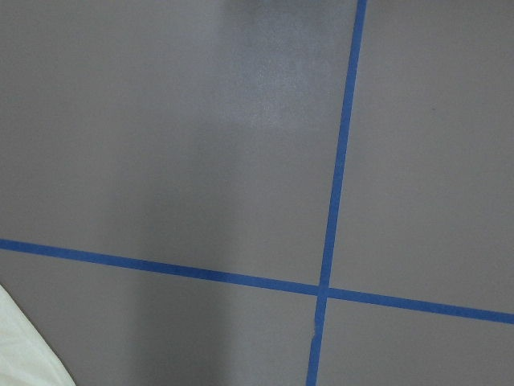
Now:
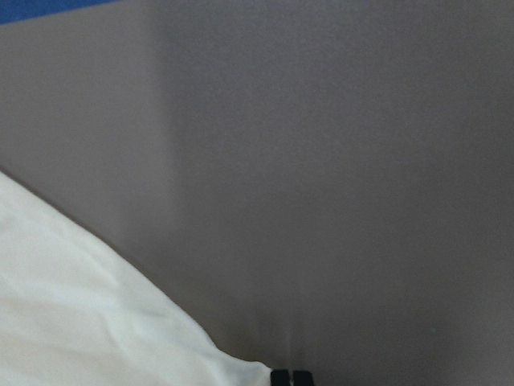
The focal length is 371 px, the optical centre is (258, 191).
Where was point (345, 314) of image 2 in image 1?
out of view
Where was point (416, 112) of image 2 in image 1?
[195, 338]
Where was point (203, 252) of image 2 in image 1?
[94, 373]
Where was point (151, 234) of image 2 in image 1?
[73, 359]
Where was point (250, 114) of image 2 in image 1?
[132, 320]
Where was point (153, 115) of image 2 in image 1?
[92, 308]
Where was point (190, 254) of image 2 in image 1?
[88, 372]
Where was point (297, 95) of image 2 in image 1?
[153, 318]
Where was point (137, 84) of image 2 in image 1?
[90, 293]
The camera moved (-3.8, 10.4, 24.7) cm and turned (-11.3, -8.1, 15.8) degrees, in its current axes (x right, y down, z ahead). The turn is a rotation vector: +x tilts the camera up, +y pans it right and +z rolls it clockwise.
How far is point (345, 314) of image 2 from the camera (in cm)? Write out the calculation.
Match in image 1: out of view, so can't triangulate
Depth: about 15.4 cm
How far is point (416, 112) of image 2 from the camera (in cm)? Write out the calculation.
Match in image 1: (195, 338)
Lens distortion: small
Without the rotation = (195, 338) rotated by (11.3, 8.1, -15.8) degrees = (279, 262)
Disparity in y = 262 - 112 = 150 px
Pixels from centre = 262 - 191 = 71 px
Depth = (focal length * move down - pixels from centre * move ahead) / disparity = (371 * 10.4 - 71 * 24.7) / 150 = (3858.4 - 1753.7) / 150 = 2104.7 / 150 = 14.0 cm
